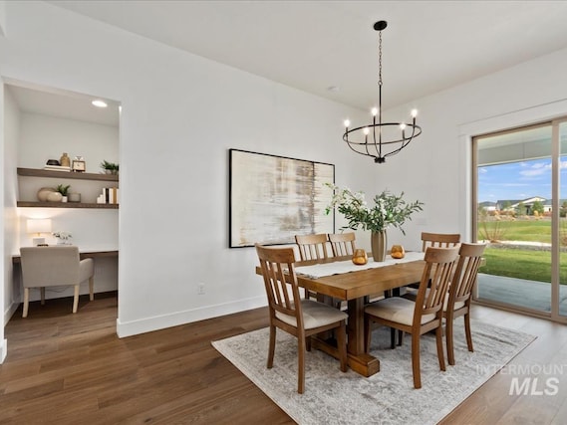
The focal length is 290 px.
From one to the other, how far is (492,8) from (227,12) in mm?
2345

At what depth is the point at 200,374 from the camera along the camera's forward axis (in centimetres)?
220

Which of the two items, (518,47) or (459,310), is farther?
(518,47)

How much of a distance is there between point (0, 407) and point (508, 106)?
18.4 feet

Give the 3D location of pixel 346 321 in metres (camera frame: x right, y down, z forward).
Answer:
(0.53, 0.93, 2.42)

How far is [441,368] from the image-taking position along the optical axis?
220 centimetres

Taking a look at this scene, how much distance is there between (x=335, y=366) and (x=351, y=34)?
3.12 m

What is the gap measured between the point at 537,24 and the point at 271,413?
13.3ft

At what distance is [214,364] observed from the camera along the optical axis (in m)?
2.34

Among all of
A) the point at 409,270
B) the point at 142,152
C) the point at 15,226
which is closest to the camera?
the point at 409,270

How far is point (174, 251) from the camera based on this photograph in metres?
3.19

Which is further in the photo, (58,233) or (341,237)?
(58,233)

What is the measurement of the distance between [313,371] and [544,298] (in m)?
3.19

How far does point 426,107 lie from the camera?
4467 mm

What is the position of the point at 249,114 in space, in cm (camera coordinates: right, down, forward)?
(-45, -129, 376)

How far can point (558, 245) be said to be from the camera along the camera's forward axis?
11.0 ft

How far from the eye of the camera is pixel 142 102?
2994mm

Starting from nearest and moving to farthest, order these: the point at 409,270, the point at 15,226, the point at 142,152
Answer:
1. the point at 409,270
2. the point at 142,152
3. the point at 15,226

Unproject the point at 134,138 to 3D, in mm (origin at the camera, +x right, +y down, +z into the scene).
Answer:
(-1546, -761, 2931)

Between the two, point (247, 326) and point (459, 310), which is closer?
point (459, 310)

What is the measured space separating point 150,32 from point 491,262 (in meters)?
5.01

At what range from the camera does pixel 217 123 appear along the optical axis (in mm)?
3497

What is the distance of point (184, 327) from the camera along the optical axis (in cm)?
311
